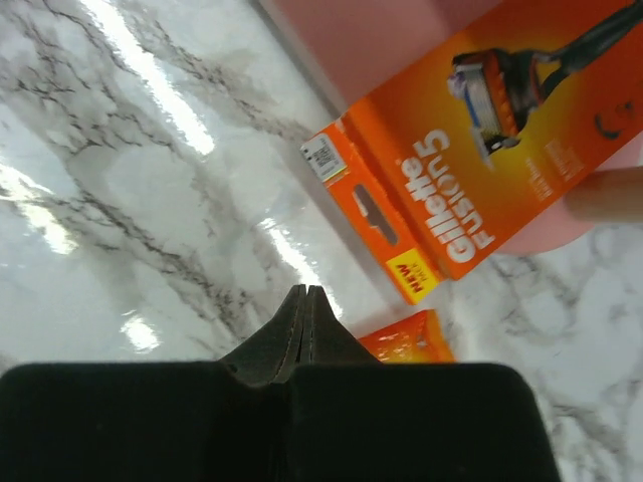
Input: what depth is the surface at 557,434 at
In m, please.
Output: 0.280 metres
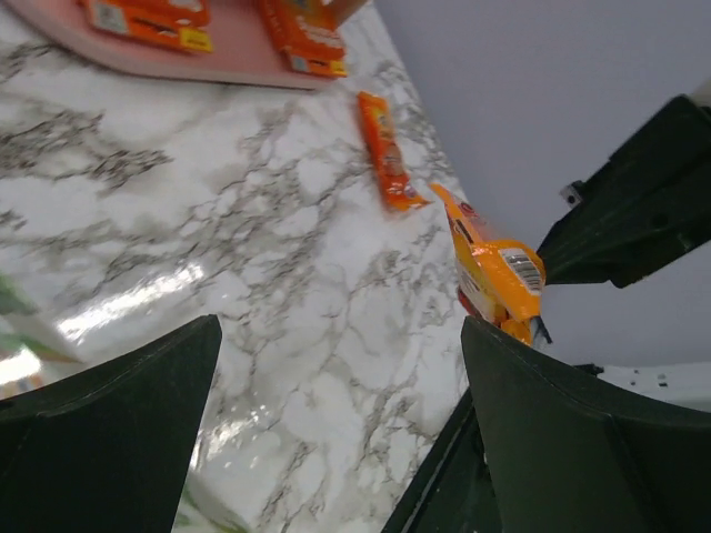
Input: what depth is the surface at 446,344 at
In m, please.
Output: 0.584 metres
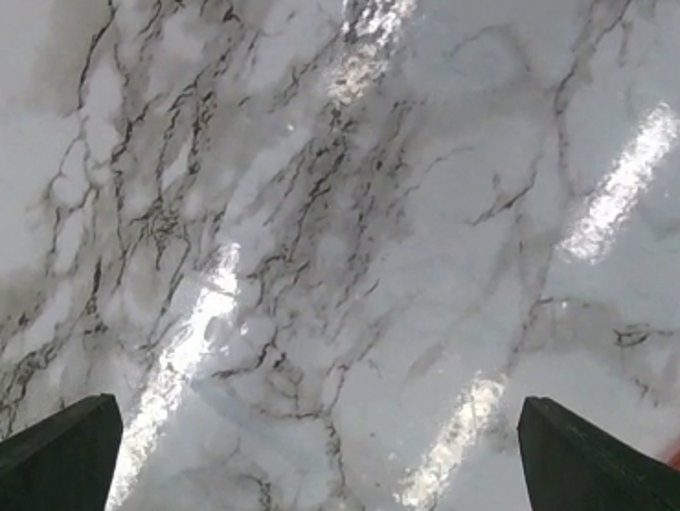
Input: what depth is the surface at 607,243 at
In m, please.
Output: 0.265 metres
